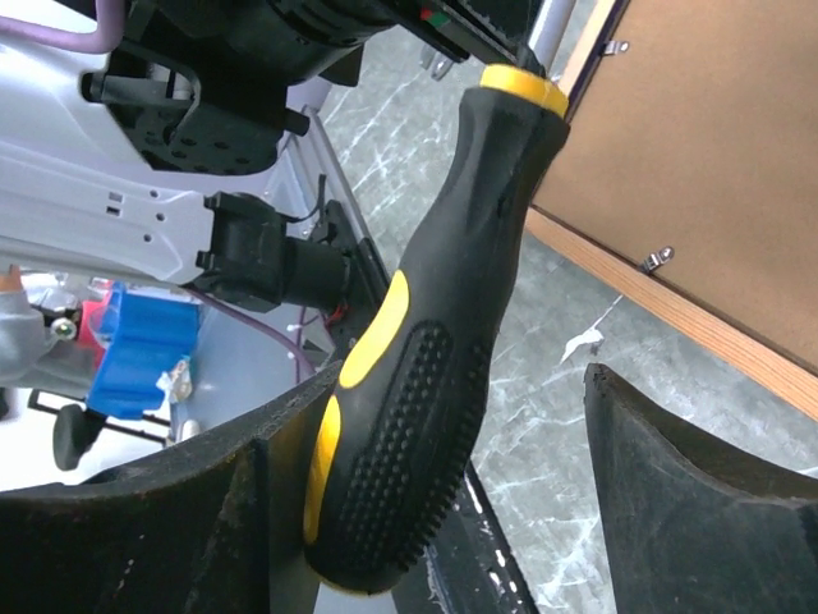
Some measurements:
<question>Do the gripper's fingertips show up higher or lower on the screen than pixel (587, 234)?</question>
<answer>The gripper's fingertips are lower in the shot.</answer>
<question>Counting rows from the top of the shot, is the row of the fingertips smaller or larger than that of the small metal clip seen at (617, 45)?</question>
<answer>The row number is larger for the fingertips.</answer>
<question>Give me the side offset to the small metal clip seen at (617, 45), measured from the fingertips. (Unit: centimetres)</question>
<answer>Roughly 8.2 centimetres to the right for the small metal clip seen at (617, 45).</answer>
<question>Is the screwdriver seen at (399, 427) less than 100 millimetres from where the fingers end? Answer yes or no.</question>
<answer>Yes</answer>
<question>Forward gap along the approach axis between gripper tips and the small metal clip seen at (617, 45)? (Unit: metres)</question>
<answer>0.257 metres in the pointing direction.</answer>
